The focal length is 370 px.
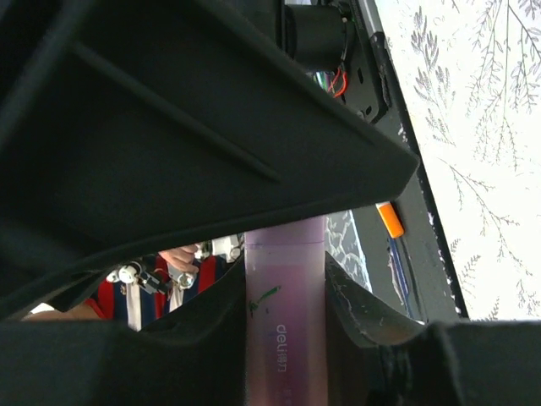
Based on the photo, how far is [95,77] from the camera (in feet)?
0.25

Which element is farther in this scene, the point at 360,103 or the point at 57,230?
the point at 360,103

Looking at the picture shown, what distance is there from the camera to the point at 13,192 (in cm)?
7.3

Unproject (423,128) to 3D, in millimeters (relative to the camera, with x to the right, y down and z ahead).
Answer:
(121, -58, 283)

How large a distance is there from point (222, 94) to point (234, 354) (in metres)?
0.06

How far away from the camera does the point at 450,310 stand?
27.7 centimetres

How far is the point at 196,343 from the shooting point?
54 millimetres

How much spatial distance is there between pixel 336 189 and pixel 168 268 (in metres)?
1.00

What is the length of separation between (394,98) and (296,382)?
0.27 m

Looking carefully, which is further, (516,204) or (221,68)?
(516,204)

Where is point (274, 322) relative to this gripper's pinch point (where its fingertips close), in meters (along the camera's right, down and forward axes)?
(-0.007, 0.013, -0.047)

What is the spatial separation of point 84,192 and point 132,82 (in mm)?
25

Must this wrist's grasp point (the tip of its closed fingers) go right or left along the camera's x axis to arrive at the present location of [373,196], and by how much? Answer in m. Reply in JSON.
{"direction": "right", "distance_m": 0.017}

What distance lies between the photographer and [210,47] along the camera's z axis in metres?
0.08

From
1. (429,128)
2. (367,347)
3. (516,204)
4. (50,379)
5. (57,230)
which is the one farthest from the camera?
(429,128)

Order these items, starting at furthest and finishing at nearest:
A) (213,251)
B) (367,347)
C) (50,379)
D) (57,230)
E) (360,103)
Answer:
(213,251)
(360,103)
(57,230)
(367,347)
(50,379)

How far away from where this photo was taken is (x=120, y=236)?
8.1 cm

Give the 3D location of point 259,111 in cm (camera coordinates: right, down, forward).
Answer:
(-0.2, -2.1, 8.3)

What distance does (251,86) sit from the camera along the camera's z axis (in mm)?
82

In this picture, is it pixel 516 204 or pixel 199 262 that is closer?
pixel 516 204

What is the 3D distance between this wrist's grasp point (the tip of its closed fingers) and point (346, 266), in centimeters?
30.7

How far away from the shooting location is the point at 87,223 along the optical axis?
0.263 feet

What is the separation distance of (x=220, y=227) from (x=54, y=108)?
0.04m

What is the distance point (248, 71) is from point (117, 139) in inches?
1.25

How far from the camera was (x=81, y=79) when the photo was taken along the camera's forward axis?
73 mm

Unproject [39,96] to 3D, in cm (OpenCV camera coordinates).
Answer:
(-4.1, -1.9, 6.6)

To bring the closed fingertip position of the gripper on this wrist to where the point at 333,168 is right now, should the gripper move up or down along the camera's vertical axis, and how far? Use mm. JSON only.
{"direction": "up", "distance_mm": 28}
